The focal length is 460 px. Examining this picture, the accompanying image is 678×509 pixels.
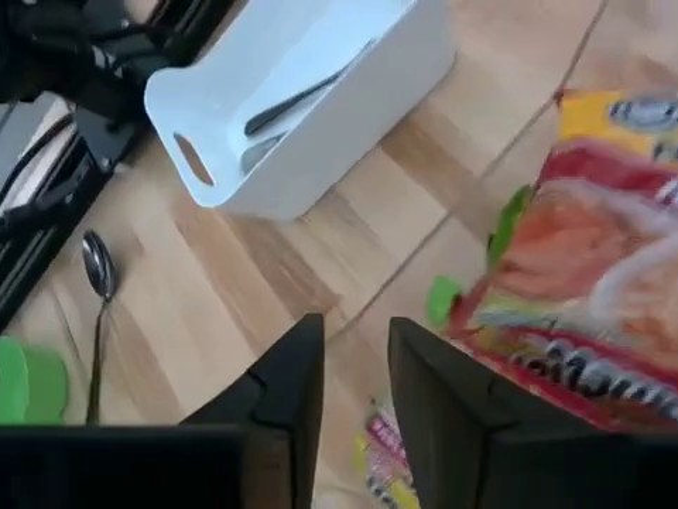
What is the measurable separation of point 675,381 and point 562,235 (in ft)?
0.149

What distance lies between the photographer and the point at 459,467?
68mm

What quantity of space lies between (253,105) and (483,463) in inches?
14.54

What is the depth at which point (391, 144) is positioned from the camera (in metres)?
0.322

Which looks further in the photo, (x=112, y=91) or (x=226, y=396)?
(x=112, y=91)

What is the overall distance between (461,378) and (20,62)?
41.8cm

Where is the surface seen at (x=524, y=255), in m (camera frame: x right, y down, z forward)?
(0.056, 0.000, 0.140)

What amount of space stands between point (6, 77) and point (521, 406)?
1.419ft

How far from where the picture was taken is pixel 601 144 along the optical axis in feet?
0.476

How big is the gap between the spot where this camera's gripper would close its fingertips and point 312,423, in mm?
27

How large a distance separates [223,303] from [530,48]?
28.3 cm

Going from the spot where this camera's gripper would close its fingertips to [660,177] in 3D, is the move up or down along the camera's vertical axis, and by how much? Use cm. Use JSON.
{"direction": "up", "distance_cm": 4.1}

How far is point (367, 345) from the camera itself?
30.6cm

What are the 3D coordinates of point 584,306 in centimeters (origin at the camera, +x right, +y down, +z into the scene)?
(6.6, 1.4, 12.7)

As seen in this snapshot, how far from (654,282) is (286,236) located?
26.4 centimetres

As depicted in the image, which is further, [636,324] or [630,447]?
[636,324]

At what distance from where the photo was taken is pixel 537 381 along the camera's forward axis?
0.139 m

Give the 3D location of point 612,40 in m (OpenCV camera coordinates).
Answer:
(0.153, -0.120, 0.265)

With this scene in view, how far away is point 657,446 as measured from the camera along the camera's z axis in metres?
0.036

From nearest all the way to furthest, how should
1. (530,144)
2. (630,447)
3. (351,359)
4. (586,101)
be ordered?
(630,447) → (586,101) → (530,144) → (351,359)

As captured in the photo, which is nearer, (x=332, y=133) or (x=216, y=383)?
(x=332, y=133)

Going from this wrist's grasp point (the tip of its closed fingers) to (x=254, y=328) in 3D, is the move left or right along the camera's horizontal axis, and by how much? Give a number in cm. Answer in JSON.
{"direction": "left", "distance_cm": 7.1}

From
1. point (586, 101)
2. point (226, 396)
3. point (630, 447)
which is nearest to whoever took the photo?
point (630, 447)

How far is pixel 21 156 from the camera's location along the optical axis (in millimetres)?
573

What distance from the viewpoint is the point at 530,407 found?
6.4 cm

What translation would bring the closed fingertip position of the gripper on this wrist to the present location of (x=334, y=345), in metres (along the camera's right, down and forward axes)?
(-0.009, 0.044, 0.209)

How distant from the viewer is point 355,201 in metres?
0.328
